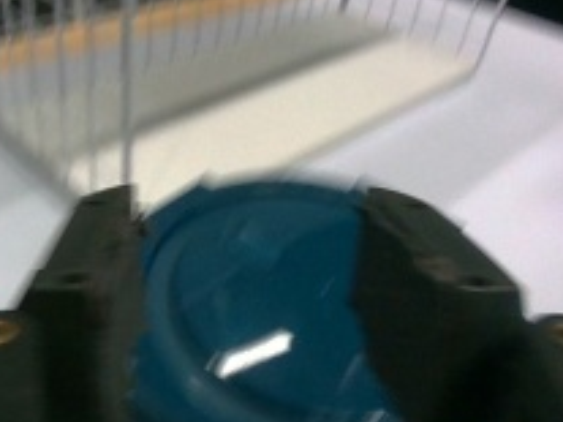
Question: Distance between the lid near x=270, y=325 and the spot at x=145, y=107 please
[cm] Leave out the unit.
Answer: 25.3

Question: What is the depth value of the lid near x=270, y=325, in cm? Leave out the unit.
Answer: 19.8

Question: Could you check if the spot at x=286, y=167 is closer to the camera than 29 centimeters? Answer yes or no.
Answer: No.

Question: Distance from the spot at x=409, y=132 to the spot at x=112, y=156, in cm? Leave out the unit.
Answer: 23.1

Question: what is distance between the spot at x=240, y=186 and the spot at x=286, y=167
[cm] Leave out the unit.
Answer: 13.6

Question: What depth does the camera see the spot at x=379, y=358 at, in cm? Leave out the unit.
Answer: 9.8

